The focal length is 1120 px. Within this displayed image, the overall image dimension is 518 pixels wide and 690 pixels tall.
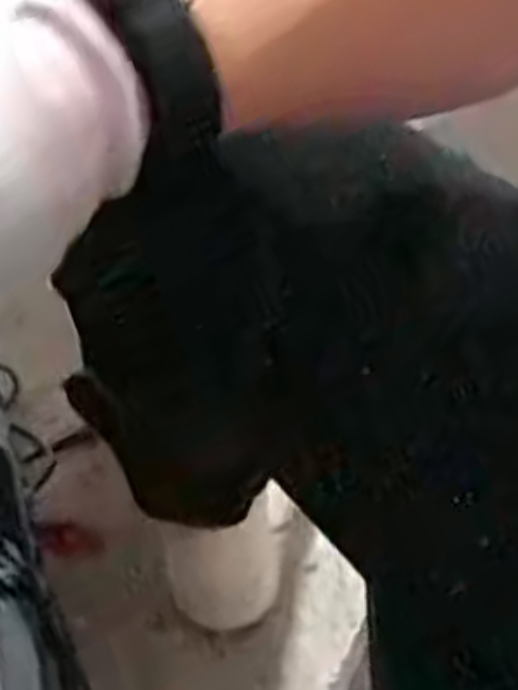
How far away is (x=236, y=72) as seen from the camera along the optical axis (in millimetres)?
325

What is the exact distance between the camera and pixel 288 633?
86.9 cm

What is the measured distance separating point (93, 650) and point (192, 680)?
7.9 centimetres

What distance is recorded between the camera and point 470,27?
356mm

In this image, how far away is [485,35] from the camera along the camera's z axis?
36.2 cm

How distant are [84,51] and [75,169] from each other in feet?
0.109

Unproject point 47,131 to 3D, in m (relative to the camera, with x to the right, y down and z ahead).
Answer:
(-0.056, -0.057, 0.293)

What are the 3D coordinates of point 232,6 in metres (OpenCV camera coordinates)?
(-0.008, -0.098, 0.319)

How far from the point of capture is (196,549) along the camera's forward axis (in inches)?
33.84

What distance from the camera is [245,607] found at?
86.5cm

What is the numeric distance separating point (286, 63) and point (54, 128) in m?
0.078

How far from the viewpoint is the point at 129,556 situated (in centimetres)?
83.6

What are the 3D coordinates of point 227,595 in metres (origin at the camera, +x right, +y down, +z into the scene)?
(-0.025, 0.191, 0.863)

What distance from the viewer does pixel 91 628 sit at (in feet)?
2.687

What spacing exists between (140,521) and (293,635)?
0.150 m

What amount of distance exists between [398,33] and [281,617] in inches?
24.04

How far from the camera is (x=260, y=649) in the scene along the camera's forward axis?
2.820 ft
